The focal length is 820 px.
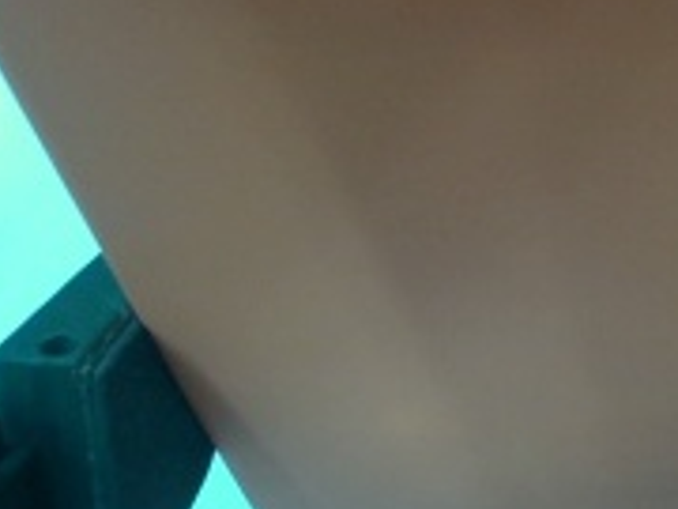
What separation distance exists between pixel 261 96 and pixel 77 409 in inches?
1.34

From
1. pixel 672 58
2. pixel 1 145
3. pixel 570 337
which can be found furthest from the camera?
pixel 1 145

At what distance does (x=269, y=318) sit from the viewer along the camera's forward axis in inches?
2.75

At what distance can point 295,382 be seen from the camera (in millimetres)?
76

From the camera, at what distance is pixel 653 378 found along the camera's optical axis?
0.07 meters

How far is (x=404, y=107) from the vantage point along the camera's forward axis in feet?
0.16

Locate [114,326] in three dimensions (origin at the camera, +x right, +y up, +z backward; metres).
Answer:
(-0.019, -0.006, -0.076)

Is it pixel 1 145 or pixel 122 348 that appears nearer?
pixel 122 348

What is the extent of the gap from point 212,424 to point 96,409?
0.02 metres

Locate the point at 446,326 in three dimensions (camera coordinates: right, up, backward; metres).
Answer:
(0.009, -0.006, -0.066)

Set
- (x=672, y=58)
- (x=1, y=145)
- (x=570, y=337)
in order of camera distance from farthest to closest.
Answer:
(x=1, y=145) → (x=570, y=337) → (x=672, y=58)

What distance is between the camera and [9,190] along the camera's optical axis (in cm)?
25.1

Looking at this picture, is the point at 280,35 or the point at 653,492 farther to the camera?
the point at 653,492

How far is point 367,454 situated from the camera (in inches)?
3.30

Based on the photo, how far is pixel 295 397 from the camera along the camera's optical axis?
0.257 feet

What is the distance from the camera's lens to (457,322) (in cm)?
6.5

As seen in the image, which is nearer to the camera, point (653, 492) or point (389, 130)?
point (389, 130)

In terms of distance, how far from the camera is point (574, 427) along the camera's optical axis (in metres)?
0.07

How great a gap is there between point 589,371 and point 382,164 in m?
0.03

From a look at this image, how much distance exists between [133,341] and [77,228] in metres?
0.17

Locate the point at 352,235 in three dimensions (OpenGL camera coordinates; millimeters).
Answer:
(1, 1, -60)

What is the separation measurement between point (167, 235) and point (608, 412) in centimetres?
4.0
